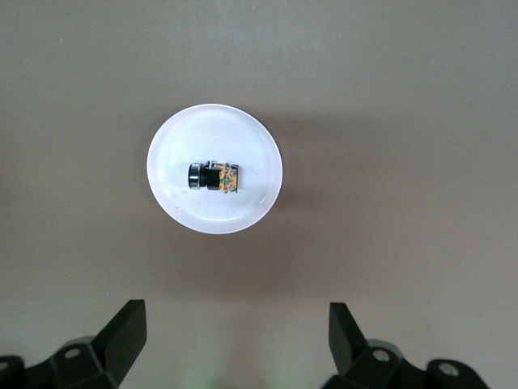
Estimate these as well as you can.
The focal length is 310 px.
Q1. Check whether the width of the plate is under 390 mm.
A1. Yes.

